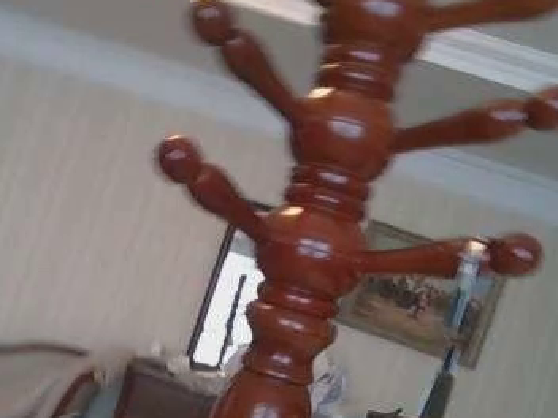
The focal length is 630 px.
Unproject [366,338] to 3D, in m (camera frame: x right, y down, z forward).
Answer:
(0.488, 0.722, 3.515)

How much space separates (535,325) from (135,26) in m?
2.68

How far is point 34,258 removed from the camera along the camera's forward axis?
3408 mm

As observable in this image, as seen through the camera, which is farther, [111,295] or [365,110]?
[111,295]

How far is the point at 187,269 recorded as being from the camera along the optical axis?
11.413 feet

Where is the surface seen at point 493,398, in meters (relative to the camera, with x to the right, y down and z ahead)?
(1.180, 1.050, 3.527)

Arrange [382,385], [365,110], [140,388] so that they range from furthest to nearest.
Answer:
[382,385]
[140,388]
[365,110]

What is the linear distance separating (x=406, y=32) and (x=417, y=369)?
128.77 inches

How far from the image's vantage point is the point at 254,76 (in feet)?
1.41

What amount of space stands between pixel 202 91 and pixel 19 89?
1057 millimetres

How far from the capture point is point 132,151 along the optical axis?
3561 millimetres

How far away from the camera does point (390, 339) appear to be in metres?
3.52

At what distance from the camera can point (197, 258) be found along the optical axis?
3494 mm

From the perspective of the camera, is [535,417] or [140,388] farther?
[535,417]

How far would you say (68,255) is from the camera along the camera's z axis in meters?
3.43

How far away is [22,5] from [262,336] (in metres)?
3.42

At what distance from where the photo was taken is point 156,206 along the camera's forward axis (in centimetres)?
352.1

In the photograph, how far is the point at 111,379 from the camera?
9.089ft

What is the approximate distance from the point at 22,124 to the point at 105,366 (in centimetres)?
161.8

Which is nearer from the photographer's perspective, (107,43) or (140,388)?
(140,388)

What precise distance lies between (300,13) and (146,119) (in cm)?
125.4

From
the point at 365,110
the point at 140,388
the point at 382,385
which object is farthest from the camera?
the point at 382,385

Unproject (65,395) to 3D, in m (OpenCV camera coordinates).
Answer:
(-0.935, 0.821, 2.612)
